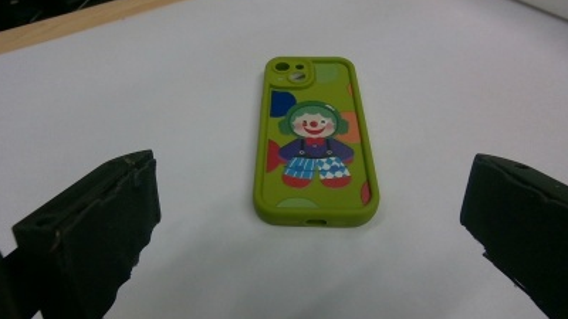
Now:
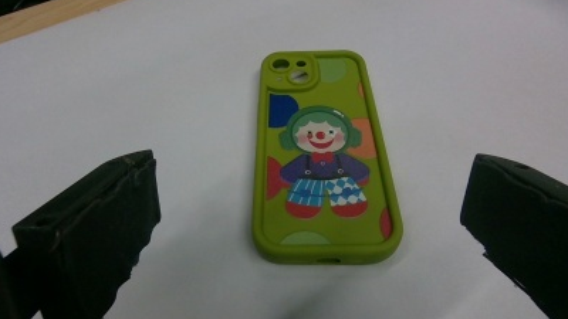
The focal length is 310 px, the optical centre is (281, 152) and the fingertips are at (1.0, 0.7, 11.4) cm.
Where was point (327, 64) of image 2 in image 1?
[322, 68]
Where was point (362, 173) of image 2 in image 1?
[348, 154]
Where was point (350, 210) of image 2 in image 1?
[336, 182]
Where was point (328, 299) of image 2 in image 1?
[316, 254]
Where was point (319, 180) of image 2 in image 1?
[311, 158]
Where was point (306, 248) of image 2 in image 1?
[297, 210]
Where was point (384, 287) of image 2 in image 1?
[363, 246]
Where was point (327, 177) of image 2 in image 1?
[318, 157]
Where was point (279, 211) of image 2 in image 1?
[276, 182]
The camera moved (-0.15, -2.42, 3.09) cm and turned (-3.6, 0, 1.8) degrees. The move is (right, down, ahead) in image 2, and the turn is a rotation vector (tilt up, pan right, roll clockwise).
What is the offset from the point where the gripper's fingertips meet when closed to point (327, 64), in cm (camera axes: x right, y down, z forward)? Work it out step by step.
Match in image 1: (322, 68)
Lens distortion: small
Corrected for the turn = (322, 68) rotated by (3.6, 0, -1.8) degrees = (320, 45)
Parallax in y = 45 - 64 = -19 px
Pixels from centre = 45 - 152 = -107 px
Depth = (focal length * move down - pixels from centre * move ahead) / parallax = (310 * (-2.42) - (-107) * 3.09) / (-19) = (-750.2 - (-330.63)) / (-19) = -419.57 / (-19) = 22.1 cm
Right of the camera = (x - centre x) * depth / focal length = (327 - 281) * 22.1 / 310 = 3.3 cm
Down from the camera = (y - centre y) * depth / focal length = (64 - 152) * 22.1 / 310 = -6.3 cm
From the fingertips = (right, down, depth) - fingertips = (3.3, -6.3, 22.1) - (1.0, 0.7, 11.4) = (2.3, -7.0, 10.7) cm
Between the fingers? no
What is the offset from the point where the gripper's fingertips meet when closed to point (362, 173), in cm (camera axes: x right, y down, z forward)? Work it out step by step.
Match in image 1: (348, 154)
Lens distortion: small
Corrected for the turn = (348, 154) rotated by (3.6, 0, -1.8) degrees = (348, 132)
Parallax in y = 132 - 173 = -41 px
Pixels from centre = 132 - 152 = -20 px
Depth = (focal length * move down - pixels from centre * move ahead) / parallax = (310 * (-2.42) - (-20) * 3.09) / (-41) = (-750.2 - (-61.8)) / (-41) = -688.4 / (-41) = 16.8 cm
Right of the camera = (x - centre x) * depth / focal length = (362 - 281) * 16.8 / 310 = 4.4 cm
Down from the camera = (y - centre y) * depth / focal length = (173 - 152) * 16.8 / 310 = 1.1 cm
From the fingertips = (right, down, depth) - fingertips = (4.4, 1.1, 16.8) - (1.0, 0.7, 11.4) = (3.4, 0.4, 5.4) cm
Between the fingers? no
